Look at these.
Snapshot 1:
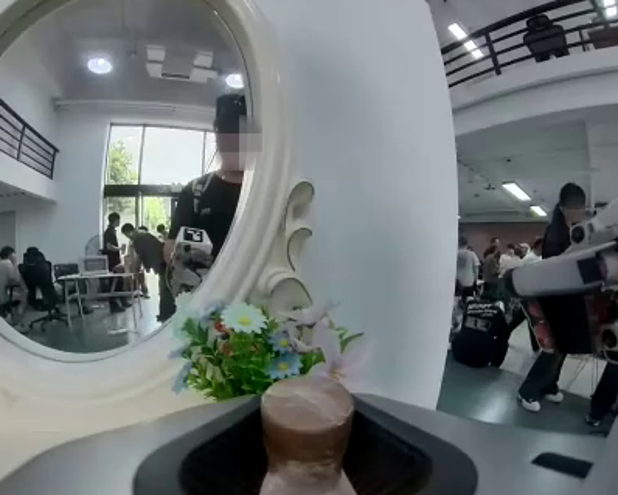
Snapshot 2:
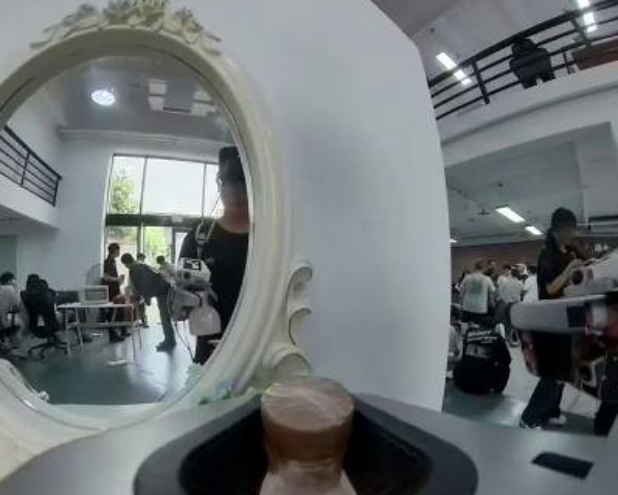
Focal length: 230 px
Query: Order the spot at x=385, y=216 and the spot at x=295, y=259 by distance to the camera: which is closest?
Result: The spot at x=295, y=259
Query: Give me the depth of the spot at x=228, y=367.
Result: 26.7 centimetres
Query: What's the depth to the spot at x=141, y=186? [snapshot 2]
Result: 28.9 centimetres
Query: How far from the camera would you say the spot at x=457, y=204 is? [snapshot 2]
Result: 387.8 centimetres
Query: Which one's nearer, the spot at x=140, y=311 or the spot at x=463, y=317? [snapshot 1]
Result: The spot at x=140, y=311
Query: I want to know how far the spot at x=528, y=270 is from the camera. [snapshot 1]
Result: 14.5 centimetres
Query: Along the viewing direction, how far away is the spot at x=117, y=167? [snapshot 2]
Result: 27.4 centimetres
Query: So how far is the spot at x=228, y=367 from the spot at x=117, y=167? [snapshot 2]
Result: 31.6 centimetres
